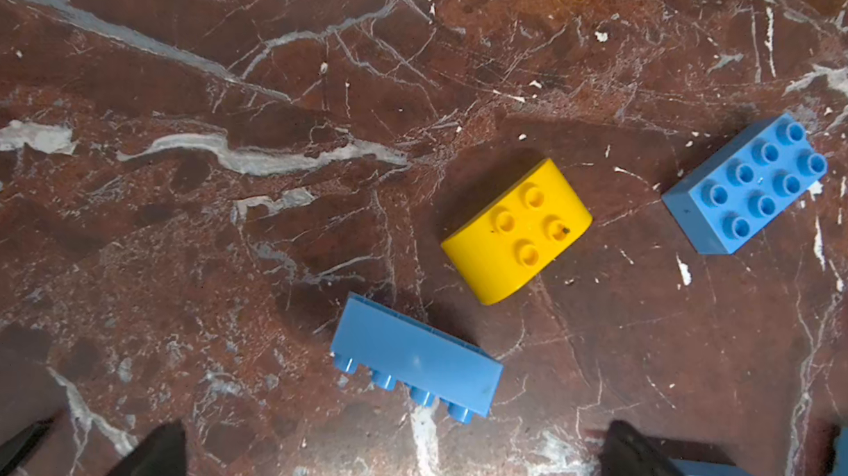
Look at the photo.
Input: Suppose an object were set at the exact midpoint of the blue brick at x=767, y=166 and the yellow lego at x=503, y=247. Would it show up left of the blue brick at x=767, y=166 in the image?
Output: yes
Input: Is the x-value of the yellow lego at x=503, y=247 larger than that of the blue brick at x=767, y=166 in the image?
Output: no
